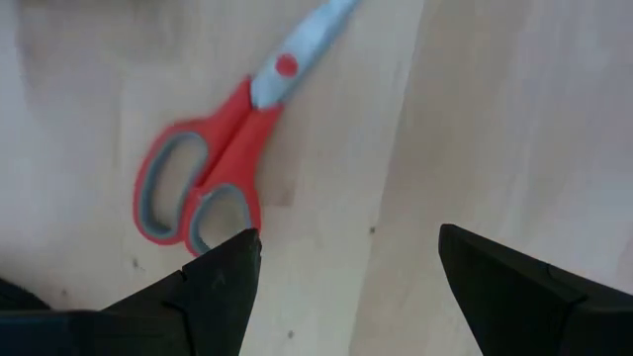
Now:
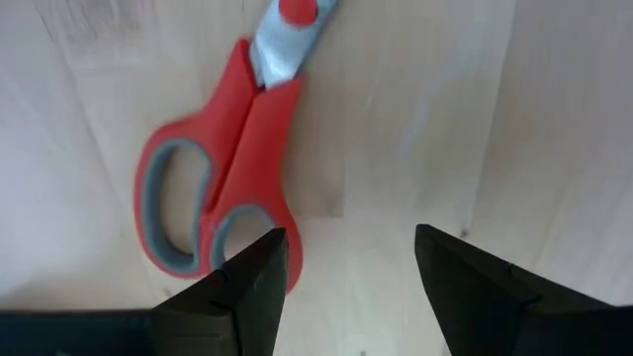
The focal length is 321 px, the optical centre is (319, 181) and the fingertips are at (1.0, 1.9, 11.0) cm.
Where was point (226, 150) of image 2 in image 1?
[219, 146]
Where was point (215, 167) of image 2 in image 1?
[212, 154]
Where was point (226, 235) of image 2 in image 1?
[206, 208]
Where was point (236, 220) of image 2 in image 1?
[217, 197]
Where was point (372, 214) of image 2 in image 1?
[315, 207]
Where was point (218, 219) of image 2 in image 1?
[204, 192]
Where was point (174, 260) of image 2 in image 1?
[155, 227]
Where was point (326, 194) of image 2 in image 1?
[284, 189]
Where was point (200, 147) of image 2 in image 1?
[204, 139]
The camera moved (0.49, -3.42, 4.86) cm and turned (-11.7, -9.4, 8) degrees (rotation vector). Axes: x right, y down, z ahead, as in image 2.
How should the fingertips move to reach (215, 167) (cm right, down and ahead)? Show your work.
Same point in image 1: (212, 154)
Lens distortion: small
With the camera's turn undone = (212, 154) rotated by (11.7, 9.4, -8) degrees = (258, 100)
Parallax in y = 100 - 167 = -67 px
Pixels from centre = 100 - 181 = -81 px
Depth = (focal length * move down - pixels from centre * move ahead) / parallax = (321 * (-3.42) - (-81) * 4.86) / (-67) = (-1097.82 - (-393.66)) / (-67) = -704.16 / (-67) = 10.5 cm
Right of the camera = (x - centre x) * depth / focal length = (215 - 319) * 10.5 / 321 = -3.4 cm
Down from the camera = (y - centre y) * depth / focal length = (167 - 181) * 10.5 / 321 = -0.5 cm
From the fingertips = (right, down, depth) - fingertips = (-3.4, -0.5, 10.5) - (1.0, 1.9, 11.0) = (-4.4, -2.4, -0.5) cm
If I closed now, would that point be between the fingertips? no
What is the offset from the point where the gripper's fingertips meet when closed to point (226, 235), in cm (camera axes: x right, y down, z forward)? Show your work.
Same point in image 1: (206, 208)
Lens distortion: small
With the camera's turn undone = (206, 208) rotated by (11.7, 9.4, -8) degrees = (263, 154)
Parallax in y = 154 - 235 = -81 px
Pixels from centre = 154 - 181 = -27 px
Depth = (focal length * move down - pixels from centre * move ahead) / parallax = (321 * (-3.42) - (-27) * 4.86) / (-81) = (-1097.82 - (-131.22)) / (-81) = -966.6 / (-81) = 11.9 cm
Right of the camera = (x - centre x) * depth / focal length = (226 - 319) * 11.9 / 321 = -3.4 cm
Down from the camera = (y - centre y) * depth / focal length = (235 - 181) * 11.9 / 321 = 2.0 cm
From the fingertips = (right, down, depth) - fingertips = (-3.4, 2.0, 11.9) - (1.0, 1.9, 11.0) = (-4.4, 0.1, 0.9) cm
If I closed now, would that point be between the fingertips? maybe
